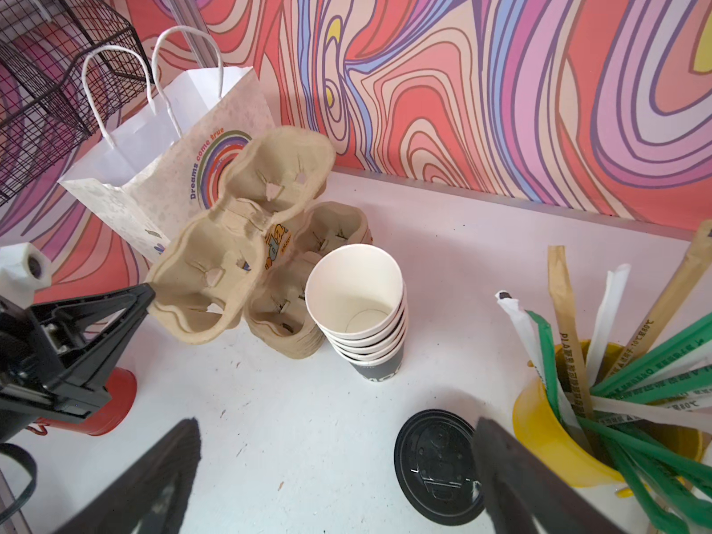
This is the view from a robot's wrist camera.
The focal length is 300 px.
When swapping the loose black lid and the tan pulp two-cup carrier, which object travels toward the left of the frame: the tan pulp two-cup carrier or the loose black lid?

the loose black lid

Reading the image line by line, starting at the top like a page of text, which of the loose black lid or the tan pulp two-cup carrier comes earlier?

the tan pulp two-cup carrier

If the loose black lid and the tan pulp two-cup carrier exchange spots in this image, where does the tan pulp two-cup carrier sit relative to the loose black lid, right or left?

right

